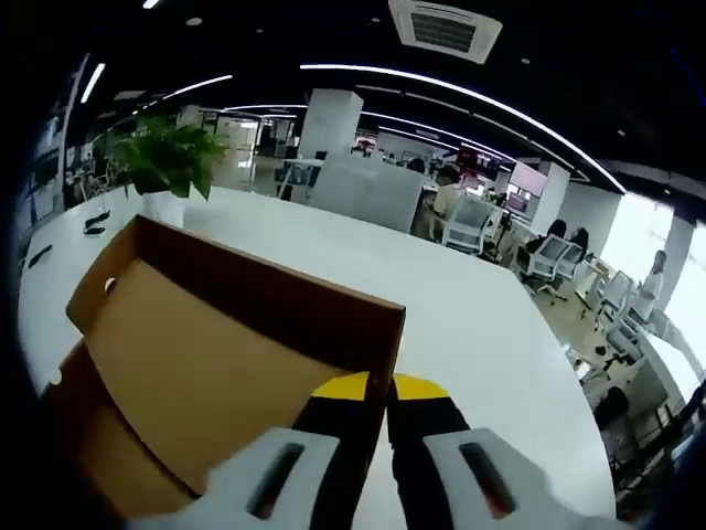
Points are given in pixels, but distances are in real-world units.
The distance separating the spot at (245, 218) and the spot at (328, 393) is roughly 759mm.
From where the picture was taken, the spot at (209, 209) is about 687mm away.
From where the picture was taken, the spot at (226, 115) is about 4084mm away.
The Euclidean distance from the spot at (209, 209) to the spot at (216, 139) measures 324mm.
